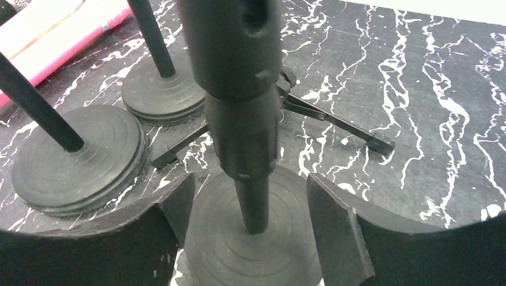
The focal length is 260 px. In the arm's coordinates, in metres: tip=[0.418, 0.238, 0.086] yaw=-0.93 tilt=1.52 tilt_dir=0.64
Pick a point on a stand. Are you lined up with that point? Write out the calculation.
Stand: at (255, 205)
Spot straight below the gripper: (255, 221)
Error right in the image: about 0.003 m
Error up in the image: about -0.018 m, ignoring height (the point only appears above the landing spot because of the viewpoint)
Image right, in the arm's axes = (cos(yaw), sin(yaw)) = (cos(-0.93), sin(-0.93)) = (0.598, -0.802)
Image up, in the arm's axes = (-sin(yaw), cos(yaw)) = (0.802, 0.598)
Move = error right * image right + error up * image up = 0.003 * (0.598, -0.802) + (-0.018) * (0.802, 0.598) = (-0.013, -0.013) m
New position = tip + move = (0.418, 0.238) + (-0.013, -0.013) = (0.405, 0.225) m
Distance to move = sqrt((-0.013)^2 + (-0.013)^2) = 0.018 m
Lined up (within 0.02 m)? 0.018 < 0.02, so yes
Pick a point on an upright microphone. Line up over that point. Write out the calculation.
Upright microphone: at (231, 47)
Spot straight below the gripper: (255, 221)
Error right in the image: about 0.002 m
Error up in the image: about -0.024 m, ignoring height (the point only appears above the landing spot because of the viewpoint)
Image right, in the arm's axes = (cos(yaw), sin(yaw)) = (cos(-0.93), sin(-0.93)) = (0.598, -0.802)
Image up, in the arm's axes = (-sin(yaw), cos(yaw)) = (0.802, 0.598)
Move = error right * image right + error up * image up = 0.002 * (0.598, -0.802) + (-0.024) * (0.802, 0.598) = (-0.018, -0.016) m
New position = tip + move = (0.418, 0.238) + (-0.018, -0.016) = (0.400, 0.222) m
Distance to move = sqrt((-0.018)^2 + (-0.016)^2) = 0.024 m
Already lined up (within 0.02 m)? 0.024 >= 0.02, so no
